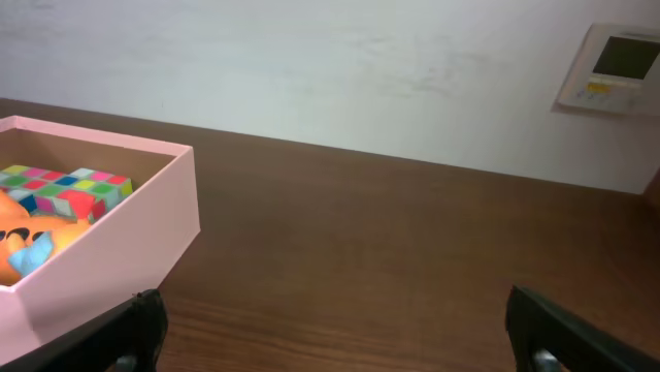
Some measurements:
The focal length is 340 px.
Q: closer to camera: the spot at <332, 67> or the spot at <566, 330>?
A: The spot at <566, 330> is nearer the lens.
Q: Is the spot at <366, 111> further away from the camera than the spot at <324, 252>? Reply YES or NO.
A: YES
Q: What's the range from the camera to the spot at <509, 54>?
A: Depth: 52.3cm.
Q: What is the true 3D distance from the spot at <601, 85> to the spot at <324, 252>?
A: That's roughly 52.0cm.
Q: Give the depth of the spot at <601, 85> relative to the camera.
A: Its depth is about 52.5cm.
